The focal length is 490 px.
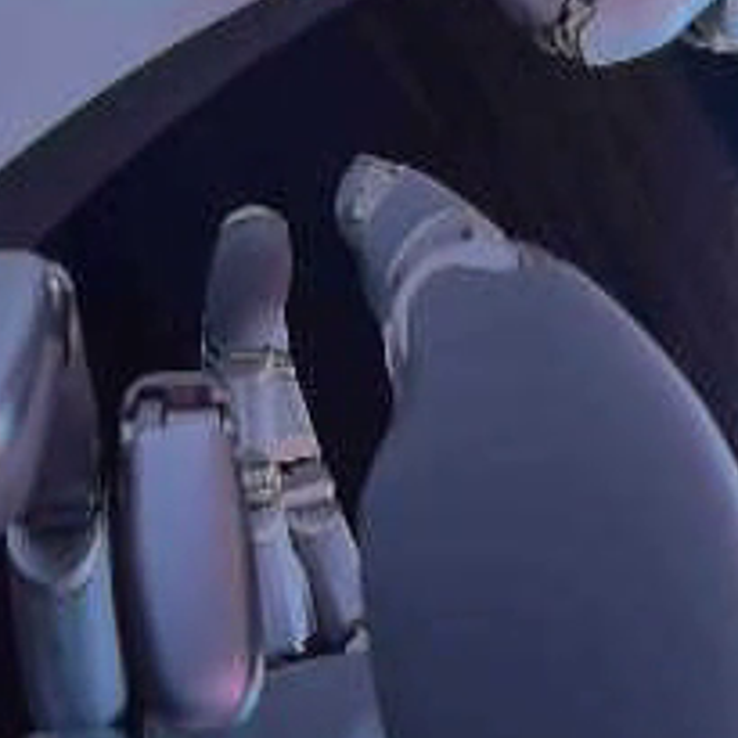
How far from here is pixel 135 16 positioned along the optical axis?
0.183m

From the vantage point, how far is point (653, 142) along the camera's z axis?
154.9 centimetres

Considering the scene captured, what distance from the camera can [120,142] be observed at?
0.278 m

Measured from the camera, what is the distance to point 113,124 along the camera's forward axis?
0.260 metres

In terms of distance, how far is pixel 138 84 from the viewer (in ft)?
0.851

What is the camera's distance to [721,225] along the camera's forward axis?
1.803m

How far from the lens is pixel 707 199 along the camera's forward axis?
5.747 ft

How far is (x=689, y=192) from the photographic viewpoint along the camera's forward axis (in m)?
1.650

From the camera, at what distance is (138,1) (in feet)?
0.583
